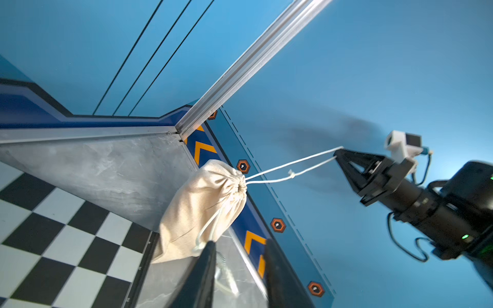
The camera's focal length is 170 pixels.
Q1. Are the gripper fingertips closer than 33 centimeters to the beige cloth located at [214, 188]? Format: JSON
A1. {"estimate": true}

